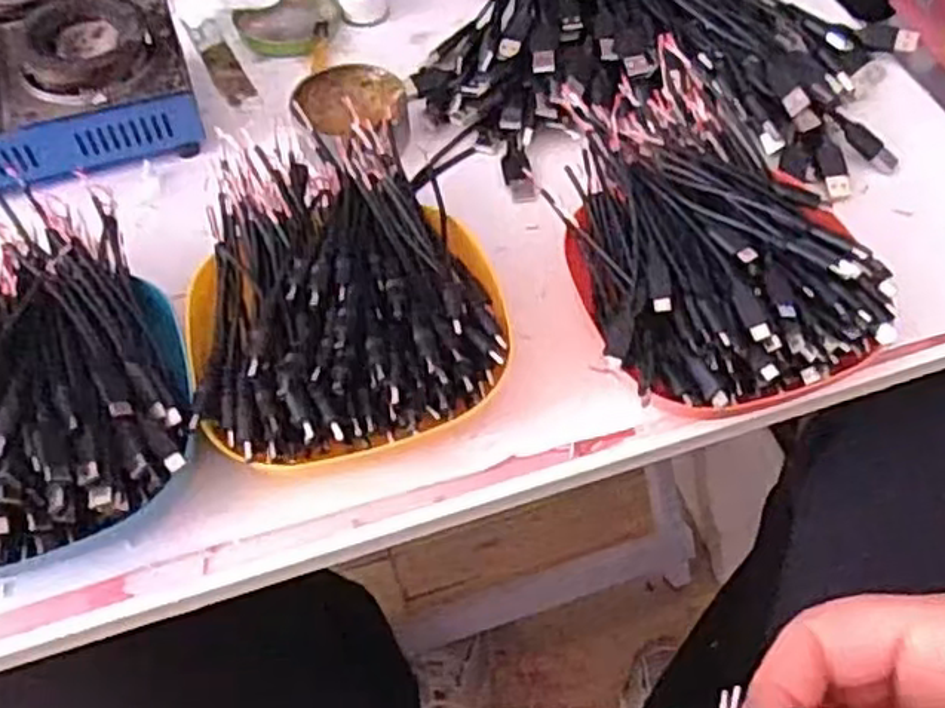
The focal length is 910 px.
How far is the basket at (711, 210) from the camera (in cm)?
43.7
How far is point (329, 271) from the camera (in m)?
0.39
